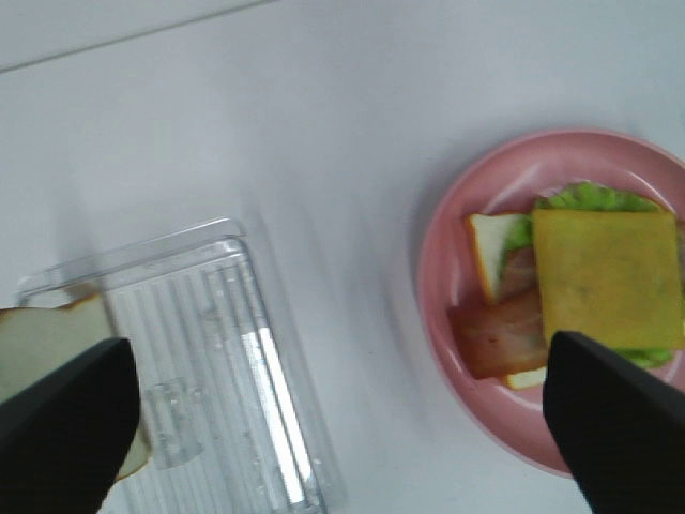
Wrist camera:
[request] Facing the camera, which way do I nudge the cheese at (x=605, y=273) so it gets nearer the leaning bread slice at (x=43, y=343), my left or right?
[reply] Right.
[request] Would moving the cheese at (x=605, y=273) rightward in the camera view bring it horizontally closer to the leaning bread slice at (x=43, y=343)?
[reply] No.
